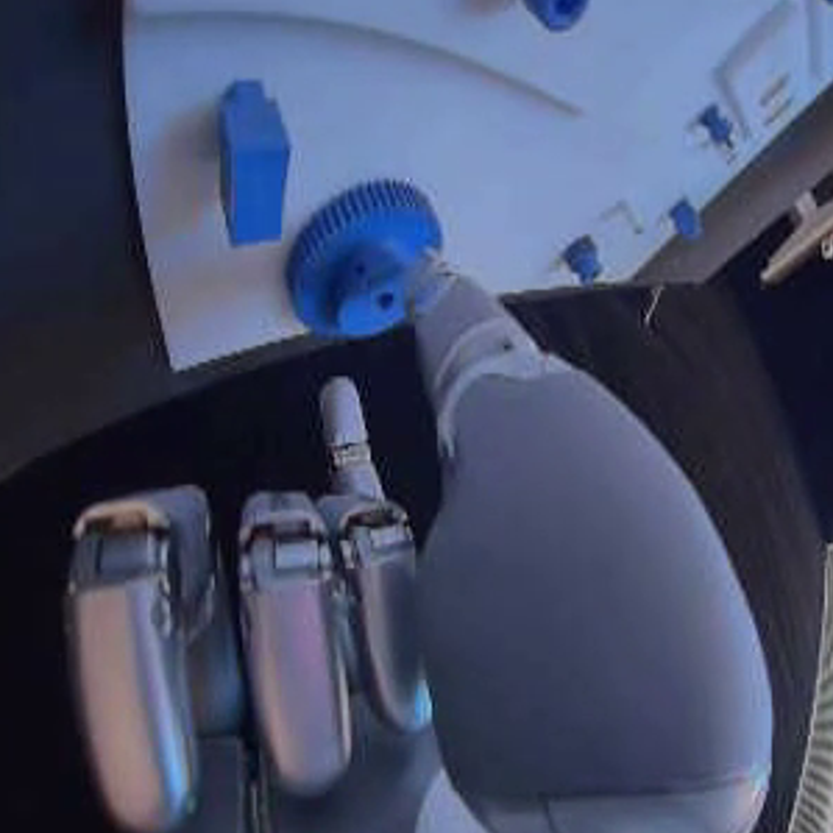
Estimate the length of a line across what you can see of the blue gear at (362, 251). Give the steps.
Physical span ≈ 5.3 cm
Edge pixels: (318, 334), (400, 182)
Apparent span = √((400 - 318)² + (334 - 182)²) = 173 px
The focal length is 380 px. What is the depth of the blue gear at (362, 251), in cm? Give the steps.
Distance = focal length · physical span / apparent span = 380 · 5.3 / 173 = 11.6 cm
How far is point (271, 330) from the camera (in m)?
0.14
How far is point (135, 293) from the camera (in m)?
0.09
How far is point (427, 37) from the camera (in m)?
0.07
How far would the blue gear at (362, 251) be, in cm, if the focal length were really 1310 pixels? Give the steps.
Distance = focal length · physical span / apparent span = 1310 · 5.3 / 173 = 40.1 cm
